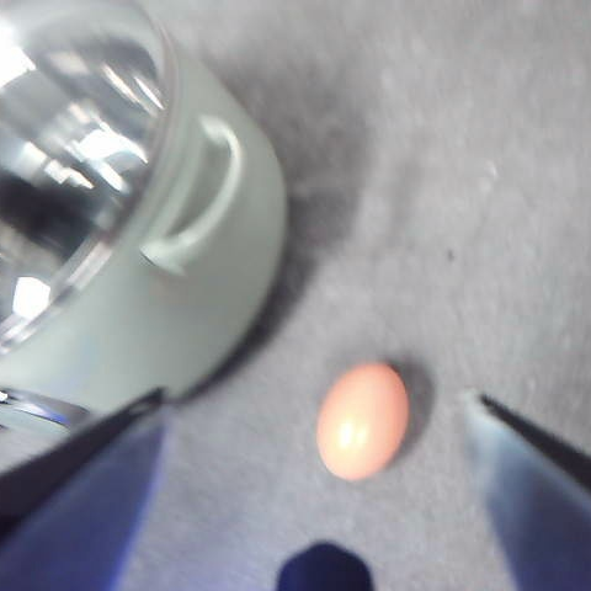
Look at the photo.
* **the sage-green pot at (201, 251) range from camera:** 262 millimeters
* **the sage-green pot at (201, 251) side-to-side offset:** left 54 millimeters
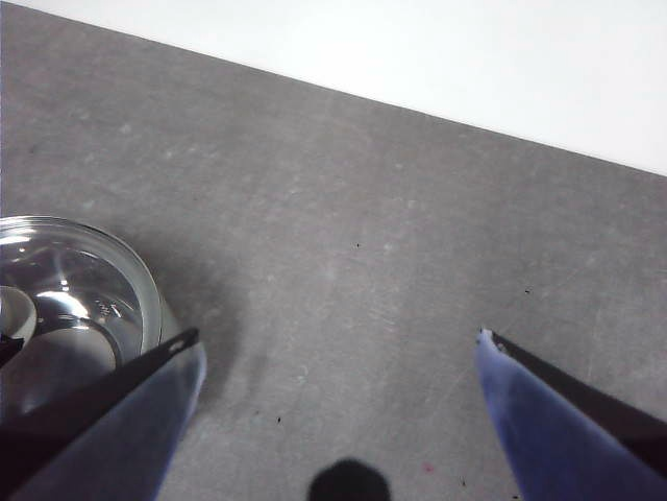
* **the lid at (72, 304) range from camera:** 470 millimeters
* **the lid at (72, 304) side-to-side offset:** left 267 millimeters
